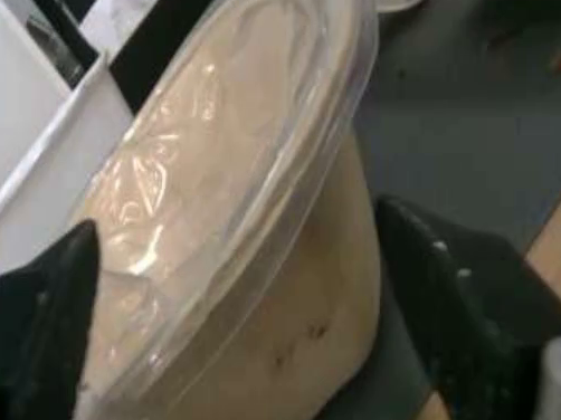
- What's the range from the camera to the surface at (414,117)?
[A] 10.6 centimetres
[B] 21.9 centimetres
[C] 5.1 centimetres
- B
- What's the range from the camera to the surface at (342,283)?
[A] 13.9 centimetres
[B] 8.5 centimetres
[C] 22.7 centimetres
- A
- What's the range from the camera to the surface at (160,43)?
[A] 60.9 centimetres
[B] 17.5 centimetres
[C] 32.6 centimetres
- A
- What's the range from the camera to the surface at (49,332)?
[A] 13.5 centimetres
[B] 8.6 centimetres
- B
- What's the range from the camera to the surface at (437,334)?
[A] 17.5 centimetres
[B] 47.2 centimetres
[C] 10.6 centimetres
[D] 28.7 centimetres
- C
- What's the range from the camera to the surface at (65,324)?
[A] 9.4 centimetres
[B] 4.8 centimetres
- A
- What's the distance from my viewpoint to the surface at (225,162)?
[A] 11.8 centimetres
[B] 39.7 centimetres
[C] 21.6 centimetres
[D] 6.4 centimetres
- C
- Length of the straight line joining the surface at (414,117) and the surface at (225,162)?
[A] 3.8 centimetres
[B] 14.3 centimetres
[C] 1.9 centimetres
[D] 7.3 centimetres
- D
